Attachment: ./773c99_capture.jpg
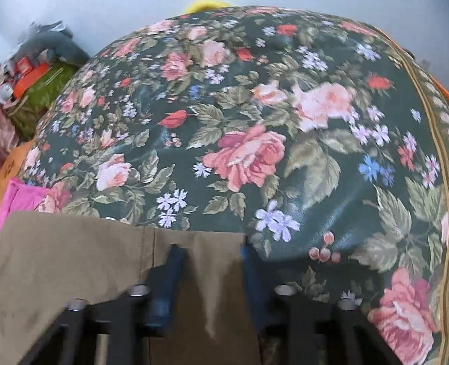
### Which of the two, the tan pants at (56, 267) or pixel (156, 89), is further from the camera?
pixel (156, 89)

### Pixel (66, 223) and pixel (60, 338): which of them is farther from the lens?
pixel (66, 223)

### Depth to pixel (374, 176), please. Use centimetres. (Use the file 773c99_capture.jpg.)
11.1

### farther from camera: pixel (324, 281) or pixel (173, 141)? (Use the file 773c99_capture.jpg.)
pixel (173, 141)

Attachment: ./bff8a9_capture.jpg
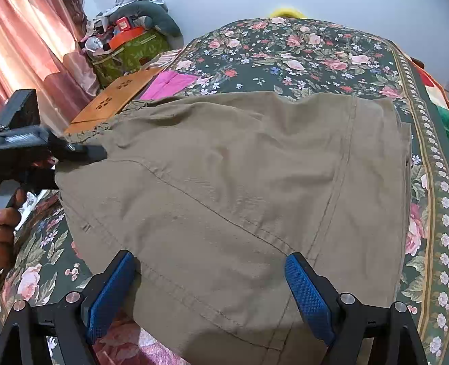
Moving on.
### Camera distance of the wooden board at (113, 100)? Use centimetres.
67.7

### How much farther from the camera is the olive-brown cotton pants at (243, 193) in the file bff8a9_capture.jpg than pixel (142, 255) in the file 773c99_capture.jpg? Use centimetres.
3.5

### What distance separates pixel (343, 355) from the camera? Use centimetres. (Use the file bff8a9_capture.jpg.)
3.9

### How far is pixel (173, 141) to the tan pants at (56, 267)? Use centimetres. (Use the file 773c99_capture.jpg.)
13.2

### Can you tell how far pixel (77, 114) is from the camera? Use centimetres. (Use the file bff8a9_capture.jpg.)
134.1

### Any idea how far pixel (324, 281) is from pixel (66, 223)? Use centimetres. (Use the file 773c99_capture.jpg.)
16.4

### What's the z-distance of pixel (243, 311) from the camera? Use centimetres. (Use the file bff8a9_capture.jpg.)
9.1

